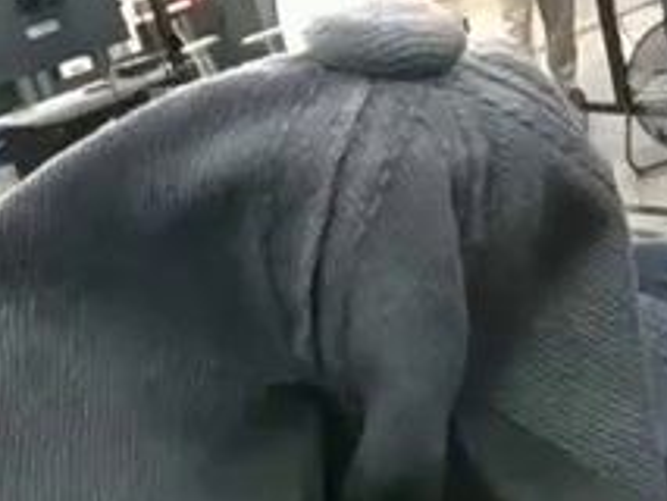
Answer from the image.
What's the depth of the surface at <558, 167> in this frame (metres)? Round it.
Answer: 0.10 m
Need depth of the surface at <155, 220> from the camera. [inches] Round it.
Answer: 4 in
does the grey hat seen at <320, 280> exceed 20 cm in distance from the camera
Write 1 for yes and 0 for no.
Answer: 0
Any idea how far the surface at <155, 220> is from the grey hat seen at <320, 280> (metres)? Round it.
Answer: 0.02 m
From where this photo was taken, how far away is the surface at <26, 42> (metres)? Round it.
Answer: 3.14 m
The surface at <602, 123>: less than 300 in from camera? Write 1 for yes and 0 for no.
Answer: 1
